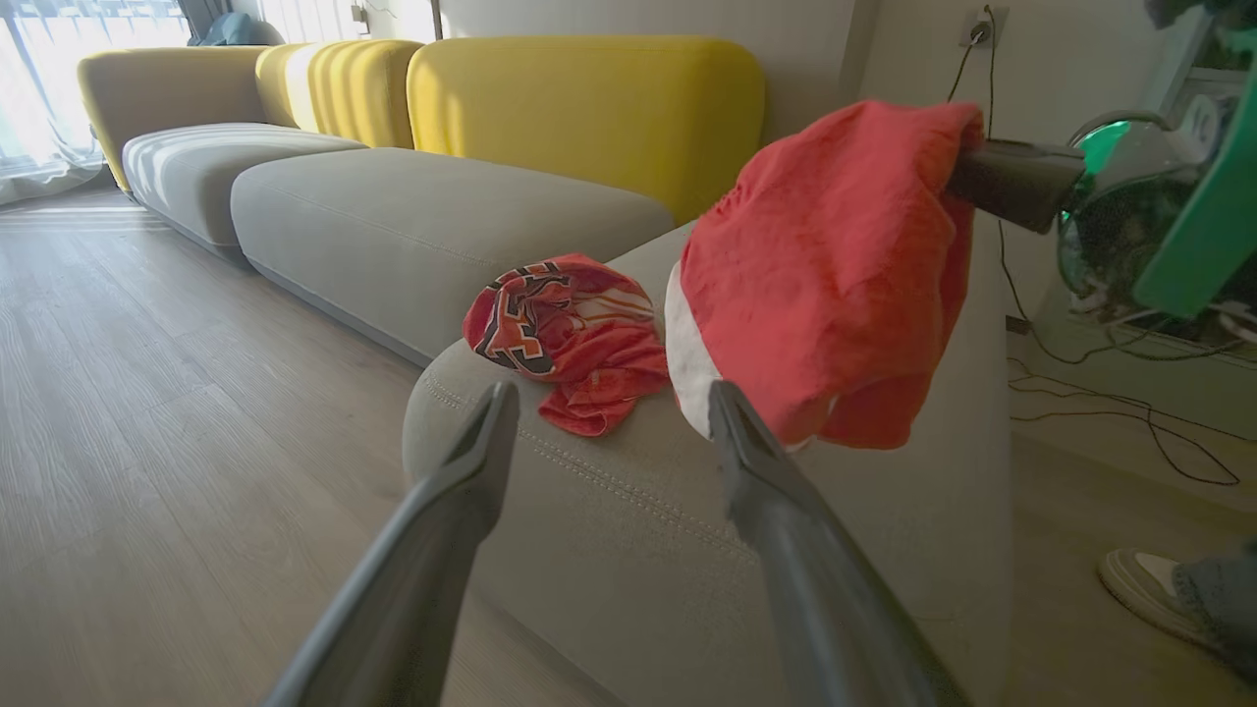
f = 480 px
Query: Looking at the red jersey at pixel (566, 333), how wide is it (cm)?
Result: 16.5
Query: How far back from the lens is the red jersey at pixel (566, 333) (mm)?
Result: 440
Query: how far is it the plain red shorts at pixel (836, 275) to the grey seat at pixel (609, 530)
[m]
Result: 0.286
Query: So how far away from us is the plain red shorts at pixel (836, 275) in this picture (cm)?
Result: 16.9
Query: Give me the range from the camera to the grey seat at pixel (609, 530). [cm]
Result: 37.9
